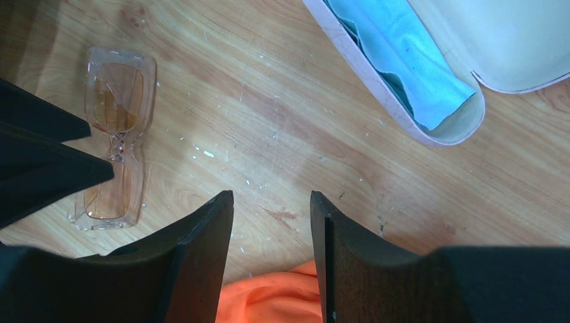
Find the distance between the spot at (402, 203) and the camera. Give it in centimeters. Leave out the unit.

19.1

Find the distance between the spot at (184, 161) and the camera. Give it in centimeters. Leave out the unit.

23.2

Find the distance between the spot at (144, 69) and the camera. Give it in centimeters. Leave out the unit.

23.2

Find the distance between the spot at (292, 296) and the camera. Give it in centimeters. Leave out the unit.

19.3

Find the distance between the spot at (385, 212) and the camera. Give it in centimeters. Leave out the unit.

19.5

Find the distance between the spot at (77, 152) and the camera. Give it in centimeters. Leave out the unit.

17.5

